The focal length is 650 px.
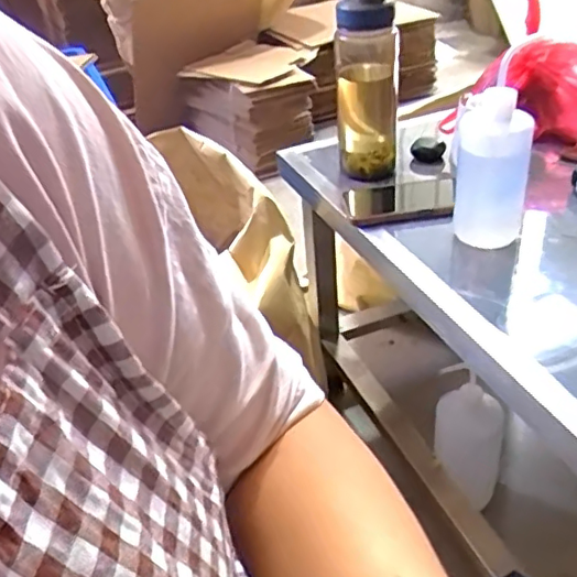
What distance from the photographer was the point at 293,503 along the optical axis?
0.285 m

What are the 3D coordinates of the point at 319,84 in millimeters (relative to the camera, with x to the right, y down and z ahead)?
(89, -582, 1832)

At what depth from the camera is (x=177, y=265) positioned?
269mm

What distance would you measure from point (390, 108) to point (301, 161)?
0.154 metres

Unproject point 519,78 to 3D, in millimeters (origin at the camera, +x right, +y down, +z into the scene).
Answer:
(297, -270, 828)

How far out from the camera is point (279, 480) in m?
0.297

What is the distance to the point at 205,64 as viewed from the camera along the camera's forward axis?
1951 mm

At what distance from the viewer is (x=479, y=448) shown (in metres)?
0.890

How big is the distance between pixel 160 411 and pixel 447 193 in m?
0.670

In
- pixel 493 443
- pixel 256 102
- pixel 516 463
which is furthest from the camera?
pixel 256 102

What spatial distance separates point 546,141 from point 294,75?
3.427ft

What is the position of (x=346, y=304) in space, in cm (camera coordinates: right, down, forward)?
(11.4, 3.1, 128.8)

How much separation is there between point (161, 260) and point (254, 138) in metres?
1.537

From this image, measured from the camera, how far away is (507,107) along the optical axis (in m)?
0.634

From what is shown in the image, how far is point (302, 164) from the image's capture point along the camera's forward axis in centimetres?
89.4

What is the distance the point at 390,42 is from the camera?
756 millimetres

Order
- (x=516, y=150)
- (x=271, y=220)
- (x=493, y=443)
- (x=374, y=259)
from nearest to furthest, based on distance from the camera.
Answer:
1. (x=516, y=150)
2. (x=374, y=259)
3. (x=271, y=220)
4. (x=493, y=443)

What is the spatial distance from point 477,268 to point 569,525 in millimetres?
479

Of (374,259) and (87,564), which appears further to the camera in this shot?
(374,259)

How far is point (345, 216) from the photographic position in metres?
0.784

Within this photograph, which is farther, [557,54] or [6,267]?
[557,54]

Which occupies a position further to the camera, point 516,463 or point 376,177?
point 516,463

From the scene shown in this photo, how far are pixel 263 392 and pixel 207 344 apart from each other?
47mm
